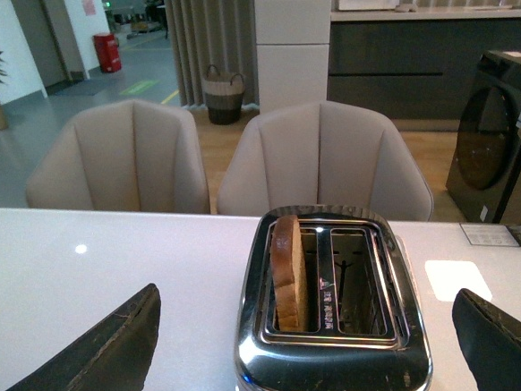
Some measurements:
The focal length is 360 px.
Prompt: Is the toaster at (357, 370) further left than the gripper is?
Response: no

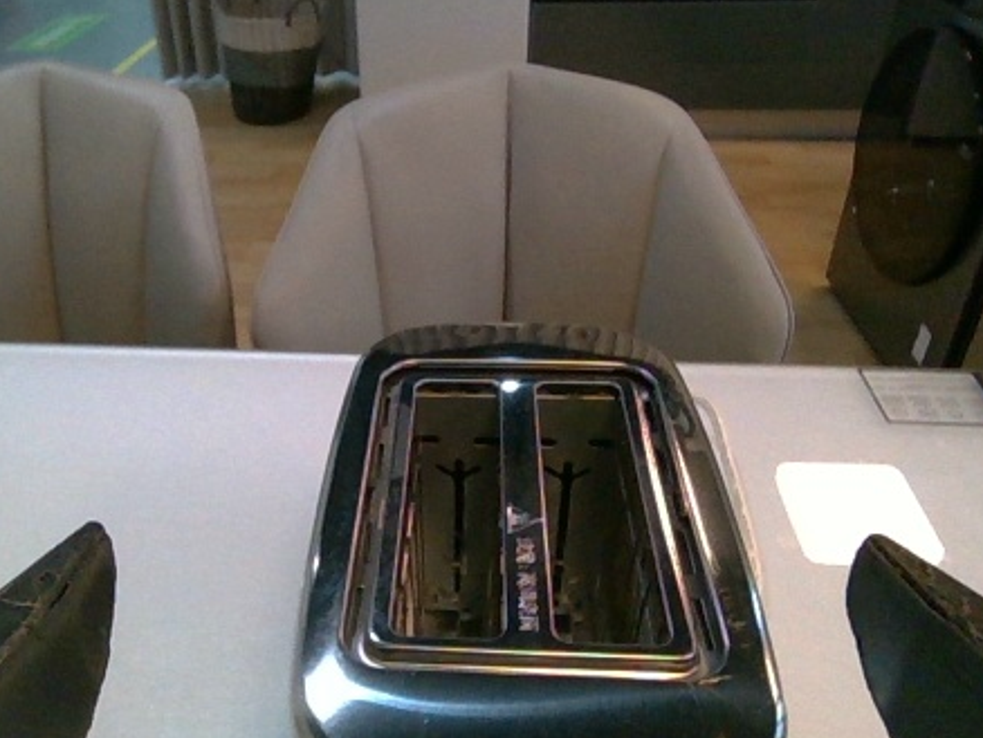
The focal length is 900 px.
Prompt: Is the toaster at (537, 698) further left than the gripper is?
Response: no

